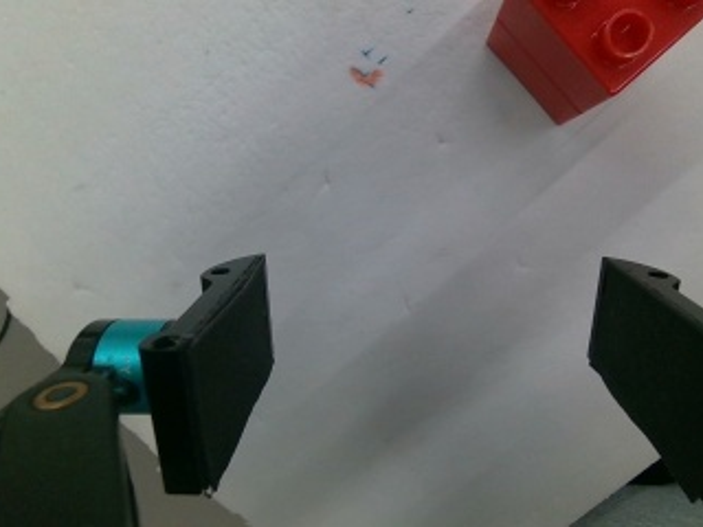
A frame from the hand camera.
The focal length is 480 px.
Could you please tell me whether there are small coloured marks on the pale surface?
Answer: Yes, there are a few small orange and blue marks on it.
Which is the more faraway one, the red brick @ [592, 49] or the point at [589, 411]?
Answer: point at [589, 411]
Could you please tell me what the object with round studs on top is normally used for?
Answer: Building toy structures
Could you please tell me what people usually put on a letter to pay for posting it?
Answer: A postage stamp
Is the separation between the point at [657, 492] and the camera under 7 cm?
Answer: no
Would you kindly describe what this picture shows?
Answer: Two black gripper fingers reach over a white surface with a few small coloured marks, and a red studded toy brick sits partly in view at the top right.
